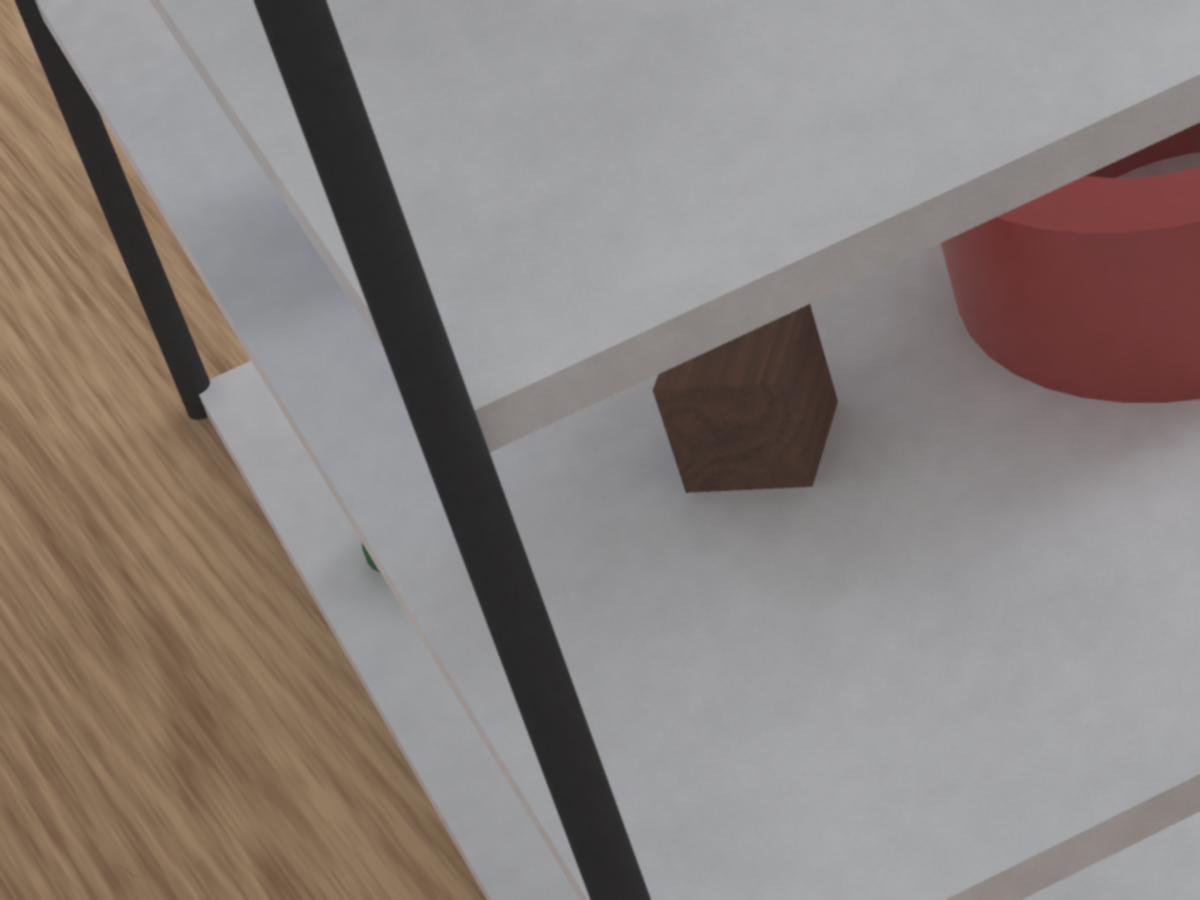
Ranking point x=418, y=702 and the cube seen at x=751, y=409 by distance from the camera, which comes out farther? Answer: Point x=418, y=702
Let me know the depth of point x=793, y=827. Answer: 78.8 centimeters
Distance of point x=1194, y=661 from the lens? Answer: 79.5 centimeters
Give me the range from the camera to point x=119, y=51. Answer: 111.2 centimeters
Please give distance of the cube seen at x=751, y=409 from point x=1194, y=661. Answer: 12.3 centimeters
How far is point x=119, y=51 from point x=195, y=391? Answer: 16.4 centimeters
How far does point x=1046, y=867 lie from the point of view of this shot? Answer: 76.7 centimeters
